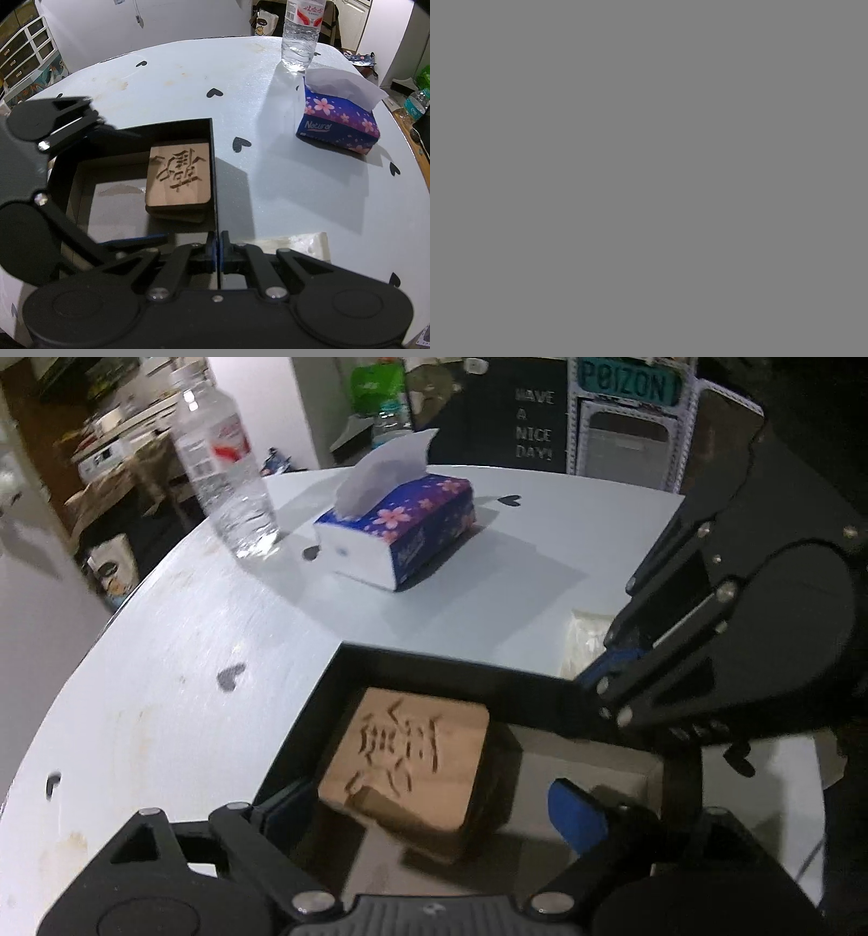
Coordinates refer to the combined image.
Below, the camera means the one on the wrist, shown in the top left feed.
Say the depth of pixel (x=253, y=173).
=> 23.8 centimetres
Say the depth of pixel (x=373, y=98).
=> 19.0 centimetres
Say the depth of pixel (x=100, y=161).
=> 23.4 centimetres
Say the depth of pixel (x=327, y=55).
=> 37.5 centimetres
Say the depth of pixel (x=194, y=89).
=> 31.4 centimetres
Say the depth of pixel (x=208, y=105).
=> 29.3 centimetres
